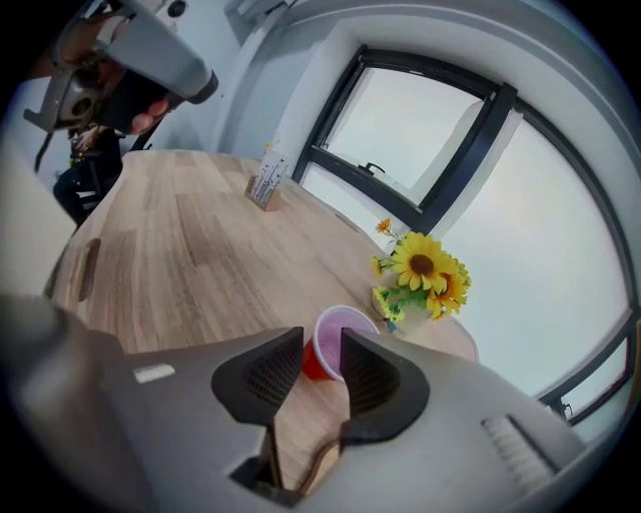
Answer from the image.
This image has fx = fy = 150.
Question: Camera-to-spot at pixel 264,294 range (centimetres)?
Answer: Around 20.5 cm

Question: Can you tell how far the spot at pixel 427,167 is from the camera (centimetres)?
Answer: Around 63.1 cm

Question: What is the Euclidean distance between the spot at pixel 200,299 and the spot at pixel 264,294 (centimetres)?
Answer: Around 8.5 cm

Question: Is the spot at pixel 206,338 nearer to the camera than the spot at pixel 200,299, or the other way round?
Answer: The spot at pixel 206,338

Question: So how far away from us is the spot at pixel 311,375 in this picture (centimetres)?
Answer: Around 14.0 cm

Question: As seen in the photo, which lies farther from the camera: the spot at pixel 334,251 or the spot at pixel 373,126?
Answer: The spot at pixel 373,126

